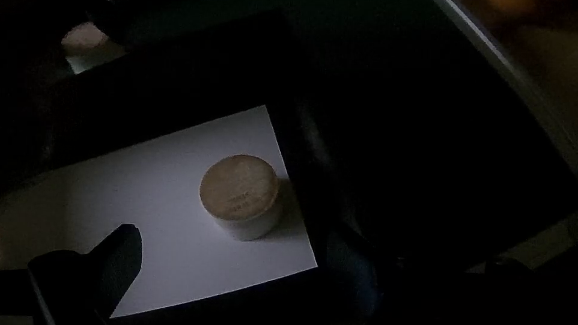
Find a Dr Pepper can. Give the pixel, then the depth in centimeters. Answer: not found
